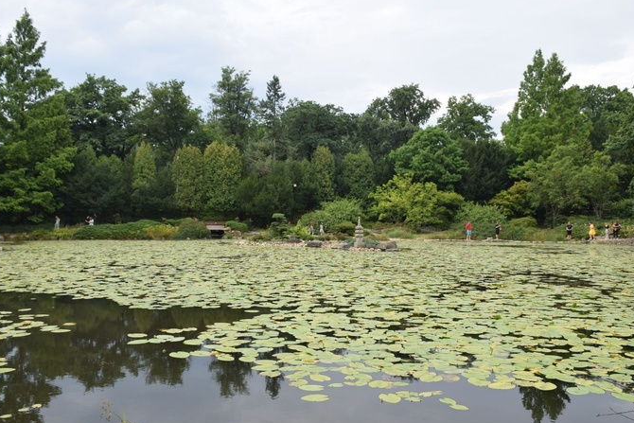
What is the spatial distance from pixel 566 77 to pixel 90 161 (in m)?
36.9

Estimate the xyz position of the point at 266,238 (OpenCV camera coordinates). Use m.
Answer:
(-2.48, 1.34, 23.28)

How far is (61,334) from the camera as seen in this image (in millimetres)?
5155

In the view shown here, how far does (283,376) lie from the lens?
3.86 m

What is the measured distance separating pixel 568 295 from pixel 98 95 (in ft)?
146

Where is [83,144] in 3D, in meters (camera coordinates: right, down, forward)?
(-19.90, -5.73, 40.55)

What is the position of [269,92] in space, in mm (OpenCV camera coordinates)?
(-4692, -11667, 46875)

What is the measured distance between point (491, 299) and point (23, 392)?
240 inches

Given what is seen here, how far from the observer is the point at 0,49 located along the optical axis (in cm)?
2723

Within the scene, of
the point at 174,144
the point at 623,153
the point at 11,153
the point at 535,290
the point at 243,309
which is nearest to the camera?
the point at 243,309

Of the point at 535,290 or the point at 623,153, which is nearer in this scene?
the point at 535,290

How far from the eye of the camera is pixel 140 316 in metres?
6.08

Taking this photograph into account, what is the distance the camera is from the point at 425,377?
3773 mm

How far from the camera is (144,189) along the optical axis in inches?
1347

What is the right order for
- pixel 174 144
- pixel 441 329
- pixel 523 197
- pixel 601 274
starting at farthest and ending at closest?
1. pixel 174 144
2. pixel 523 197
3. pixel 601 274
4. pixel 441 329

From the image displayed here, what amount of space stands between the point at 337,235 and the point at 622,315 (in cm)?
1911

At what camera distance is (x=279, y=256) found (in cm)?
1480

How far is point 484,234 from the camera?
92.5ft

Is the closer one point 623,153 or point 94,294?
point 94,294

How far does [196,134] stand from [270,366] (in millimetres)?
43647

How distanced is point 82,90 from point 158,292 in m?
42.3

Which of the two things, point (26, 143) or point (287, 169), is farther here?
point (287, 169)

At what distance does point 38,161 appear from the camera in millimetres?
29317
